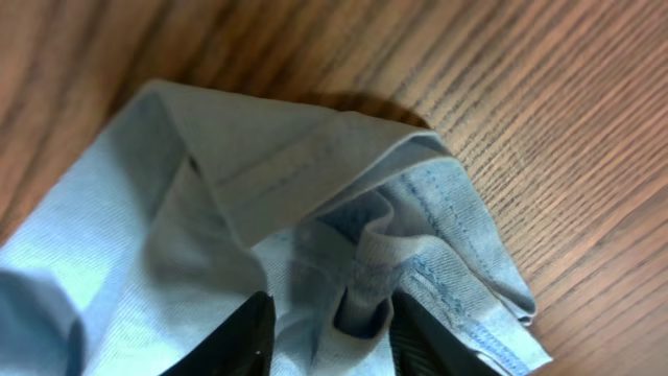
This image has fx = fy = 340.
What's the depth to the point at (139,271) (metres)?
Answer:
0.089
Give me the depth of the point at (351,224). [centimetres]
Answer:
8.6
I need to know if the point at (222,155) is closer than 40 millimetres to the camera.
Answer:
no
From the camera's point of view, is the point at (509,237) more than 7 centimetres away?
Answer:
yes
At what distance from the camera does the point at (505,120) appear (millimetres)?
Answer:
87
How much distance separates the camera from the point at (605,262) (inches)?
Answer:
4.6
